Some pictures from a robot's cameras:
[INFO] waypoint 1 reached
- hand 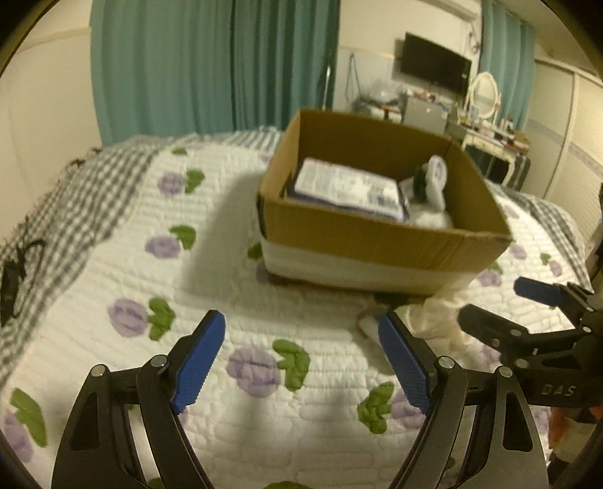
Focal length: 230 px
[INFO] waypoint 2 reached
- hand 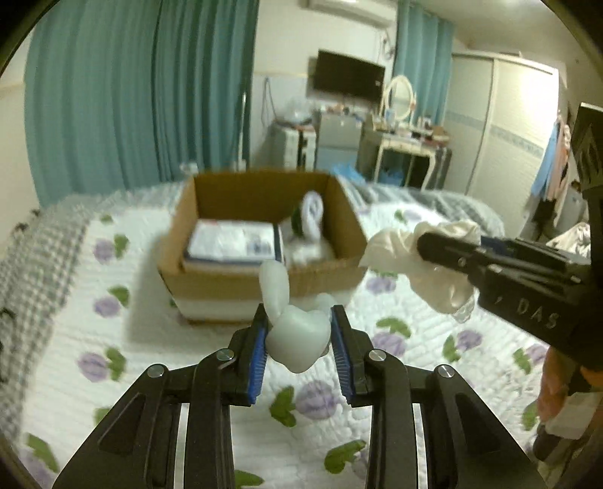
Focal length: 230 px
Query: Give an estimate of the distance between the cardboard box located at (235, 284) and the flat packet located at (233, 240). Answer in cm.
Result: 7.8 cm.
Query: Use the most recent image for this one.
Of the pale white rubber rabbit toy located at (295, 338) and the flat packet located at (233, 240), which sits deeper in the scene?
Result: The flat packet.
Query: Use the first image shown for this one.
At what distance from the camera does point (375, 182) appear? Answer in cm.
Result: 21.8 cm.
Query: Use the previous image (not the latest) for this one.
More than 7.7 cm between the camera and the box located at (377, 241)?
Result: Yes.
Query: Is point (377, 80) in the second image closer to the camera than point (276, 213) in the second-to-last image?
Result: No.
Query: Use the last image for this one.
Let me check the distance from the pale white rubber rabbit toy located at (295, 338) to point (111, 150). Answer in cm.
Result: 150.4 cm.
